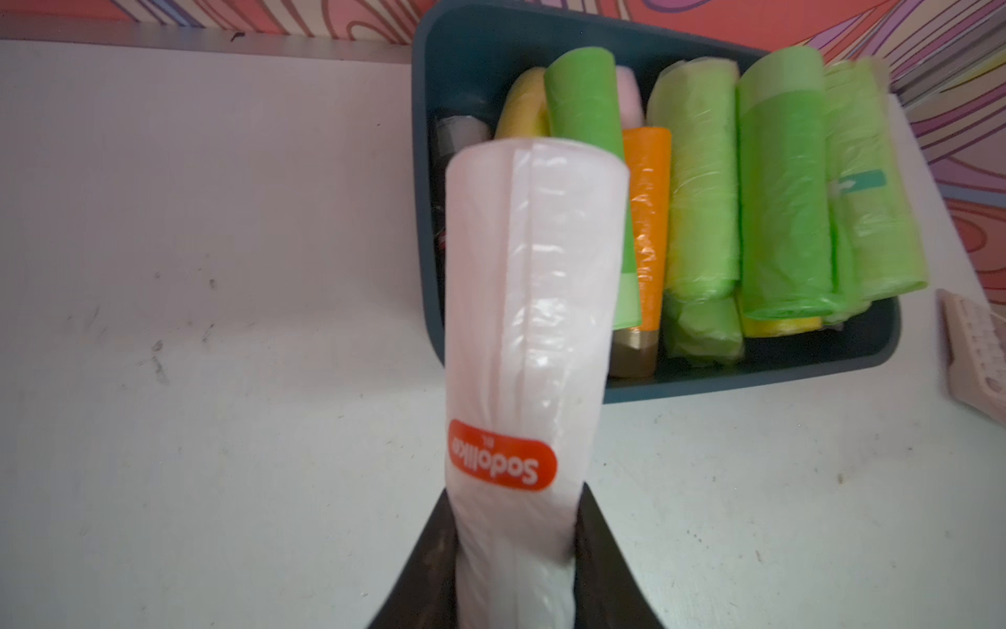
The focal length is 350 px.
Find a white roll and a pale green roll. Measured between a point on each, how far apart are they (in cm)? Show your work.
White roll: pixel (536, 193), depth ≈ 7.1 cm
Pale green roll: pixel (693, 99), depth ≈ 23.4 cm
Offset in the image plane ≈ 16.1 cm
Depth offset = 23.4 − 7.1 = 16.3 cm
Straight-line distance = √(offset in the image plane² + depth offset²) = √(16.1² + 16.3²) = 22.9 cm
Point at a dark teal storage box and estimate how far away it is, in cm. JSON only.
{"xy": [480, 40], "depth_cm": 24.6}
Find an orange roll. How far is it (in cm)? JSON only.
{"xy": [647, 140], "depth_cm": 21.8}
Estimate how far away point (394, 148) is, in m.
0.271
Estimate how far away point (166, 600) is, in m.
0.181
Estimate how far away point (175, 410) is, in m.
0.200
